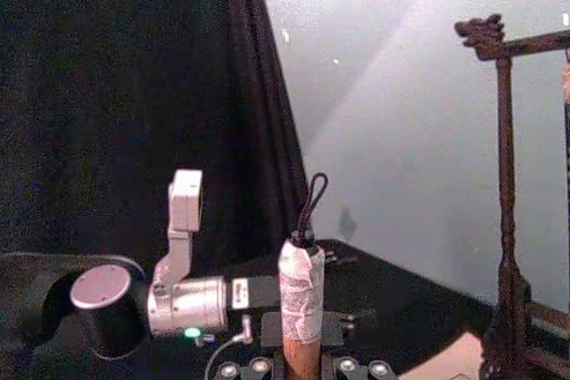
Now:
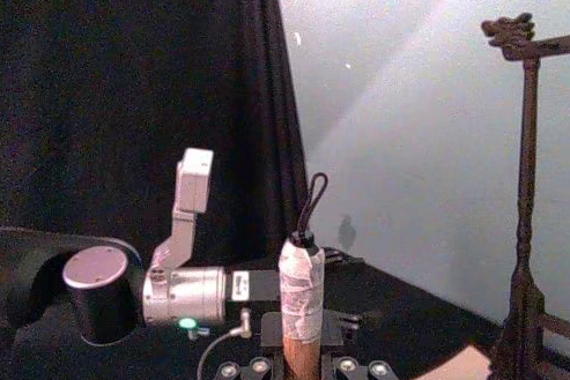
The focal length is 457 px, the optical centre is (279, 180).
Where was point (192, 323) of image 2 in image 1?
[197, 332]
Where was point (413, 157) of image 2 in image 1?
[404, 150]
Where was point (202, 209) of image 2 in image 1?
[196, 227]
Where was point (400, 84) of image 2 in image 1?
[387, 79]
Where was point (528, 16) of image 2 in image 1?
[498, 17]
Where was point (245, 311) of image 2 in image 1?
[246, 318]
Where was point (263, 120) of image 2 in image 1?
[257, 119]
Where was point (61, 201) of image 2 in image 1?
[66, 214]
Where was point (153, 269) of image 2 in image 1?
[155, 285]
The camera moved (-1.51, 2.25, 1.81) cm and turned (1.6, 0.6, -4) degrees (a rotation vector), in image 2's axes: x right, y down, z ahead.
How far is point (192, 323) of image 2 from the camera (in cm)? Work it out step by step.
Match in image 1: (197, 332)
Lens distortion: small
Without the rotation = (197, 332) rotated by (-1.6, -0.6, 4) degrees = (180, 340)
Parallax in y = 340 - 323 = 17 px
Pixels from centre = 340 - 180 = 160 px
Depth = (focal length * move down - pixels from centre * move ahead) / parallax = (457 * 2.25 - 160 * 1.81) / 17 = (1028.25 - 289.6) / 17 = 738.65 / 17 = 43.4 cm
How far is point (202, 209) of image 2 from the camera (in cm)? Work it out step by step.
Match in image 1: (196, 227)
Lens distortion: small
Without the rotation = (196, 227) rotated by (-1.6, -0.6, 4) degrees = (187, 234)
Parallax in y = 234 - 209 = 25 px
Pixels from centre = 234 - 180 = 54 px
Depth = (focal length * move down - pixels from centre * move ahead) / parallax = (457 * 2.25 - 54 * 1.81) / 25 = (1028.25 - 97.74) / 25 = 930.51 / 25 = 37.2 cm
